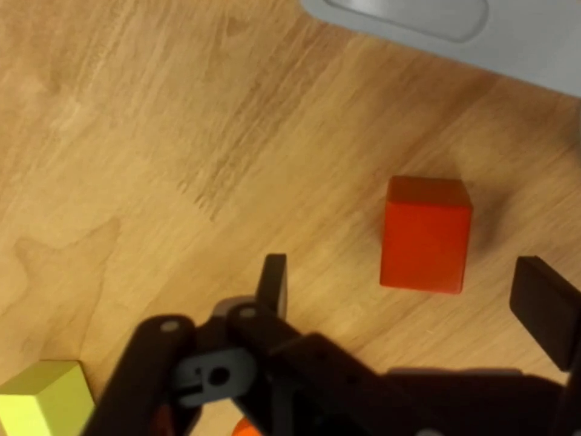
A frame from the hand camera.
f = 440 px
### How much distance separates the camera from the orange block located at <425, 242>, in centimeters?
14.5 centimeters or so.

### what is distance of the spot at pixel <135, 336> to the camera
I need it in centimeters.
Depth: 10.8 centimeters.

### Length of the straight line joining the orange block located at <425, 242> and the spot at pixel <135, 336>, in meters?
Looks like 0.092 meters.

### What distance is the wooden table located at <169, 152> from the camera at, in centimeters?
Close to 19.5 centimeters.

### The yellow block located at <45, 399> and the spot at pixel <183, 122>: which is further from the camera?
The farther one is the yellow block located at <45, 399>.

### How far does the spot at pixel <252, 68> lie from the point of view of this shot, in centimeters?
17.5 centimeters or so.

